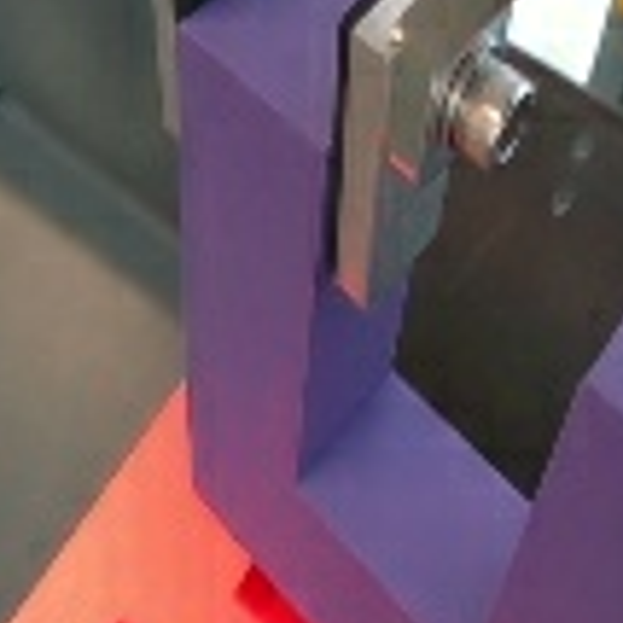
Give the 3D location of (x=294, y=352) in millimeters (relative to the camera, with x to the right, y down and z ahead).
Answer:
(-3, 5, 156)

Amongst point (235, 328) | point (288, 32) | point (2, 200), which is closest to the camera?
point (288, 32)

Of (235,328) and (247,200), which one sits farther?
(235,328)

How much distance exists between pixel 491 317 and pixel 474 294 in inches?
0.43

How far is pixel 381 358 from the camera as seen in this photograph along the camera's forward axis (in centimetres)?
18.3

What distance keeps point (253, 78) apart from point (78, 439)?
0.328 m

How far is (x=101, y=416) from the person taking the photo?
0.442m

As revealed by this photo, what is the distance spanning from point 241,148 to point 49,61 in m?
0.394

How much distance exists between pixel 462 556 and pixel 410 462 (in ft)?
0.059

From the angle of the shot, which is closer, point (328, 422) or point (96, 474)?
point (328, 422)

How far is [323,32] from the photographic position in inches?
5.50

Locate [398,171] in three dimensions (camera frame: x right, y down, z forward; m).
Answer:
(0.012, -0.014, 0.125)

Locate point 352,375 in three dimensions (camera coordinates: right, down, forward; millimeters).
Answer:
(8, 9, 175)

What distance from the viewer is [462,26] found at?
4.55 inches

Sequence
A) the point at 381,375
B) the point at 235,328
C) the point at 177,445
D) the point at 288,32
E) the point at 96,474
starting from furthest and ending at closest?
1. the point at 96,474
2. the point at 177,445
3. the point at 381,375
4. the point at 235,328
5. the point at 288,32

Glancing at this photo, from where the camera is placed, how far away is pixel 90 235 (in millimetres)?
495

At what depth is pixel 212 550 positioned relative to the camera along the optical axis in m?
0.356

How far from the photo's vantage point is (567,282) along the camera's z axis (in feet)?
1.258

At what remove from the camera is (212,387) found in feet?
0.598

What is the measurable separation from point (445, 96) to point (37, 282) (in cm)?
39.7

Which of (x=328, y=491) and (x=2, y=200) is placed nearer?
(x=328, y=491)

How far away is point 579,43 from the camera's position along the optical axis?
0.372 meters
